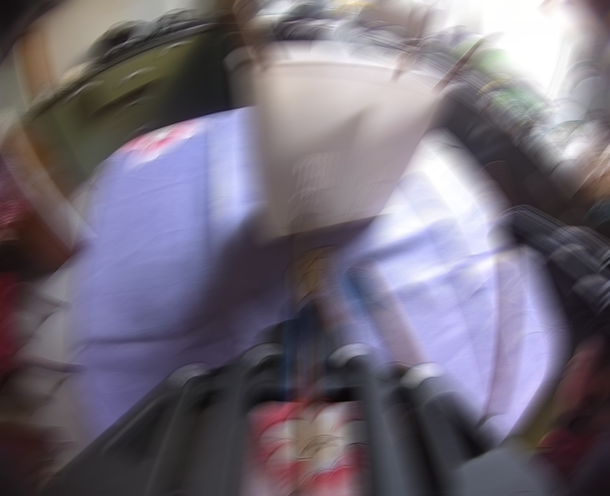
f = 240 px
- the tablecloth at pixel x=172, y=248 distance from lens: 21 centimeters
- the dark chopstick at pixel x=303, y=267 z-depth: 14 centimeters
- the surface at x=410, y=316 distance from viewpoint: 19 centimeters
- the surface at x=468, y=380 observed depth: 16 centimeters
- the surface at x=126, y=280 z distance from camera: 18 centimeters
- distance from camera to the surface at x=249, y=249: 21 centimeters
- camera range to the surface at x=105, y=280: 18 centimeters
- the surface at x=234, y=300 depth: 19 centimeters
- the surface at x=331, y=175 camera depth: 16 centimeters
